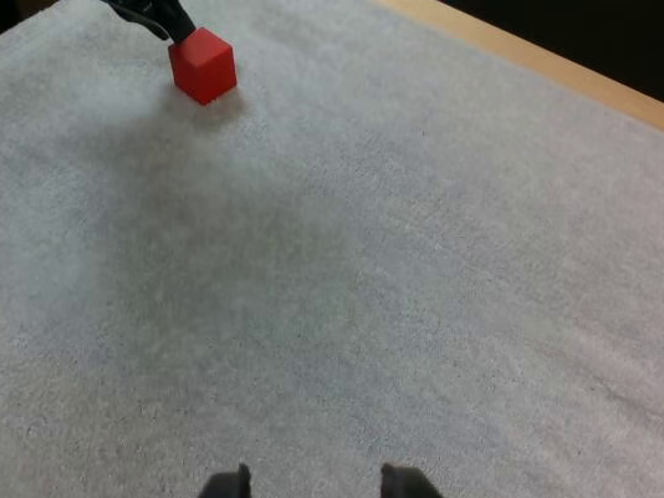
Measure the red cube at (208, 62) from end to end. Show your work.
Physical size: about 5.8 cm
Edge pixels: (176, 82), (231, 48)
Apparent size = sqrt((231 - 176)^2 + (82 - 48)^2) = 65 px
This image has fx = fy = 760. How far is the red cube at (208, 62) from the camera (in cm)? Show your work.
Depth = focal length * physical size / apparent size = 760 * 5.8 / 65 = 67.8 cm
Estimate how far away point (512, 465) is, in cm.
44.0
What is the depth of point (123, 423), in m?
0.475
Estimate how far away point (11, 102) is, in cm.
67.2
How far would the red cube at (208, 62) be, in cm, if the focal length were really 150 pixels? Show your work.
Depth = focal length * physical size / apparent size = 150 * 5.8 / 65 = 13.4 cm
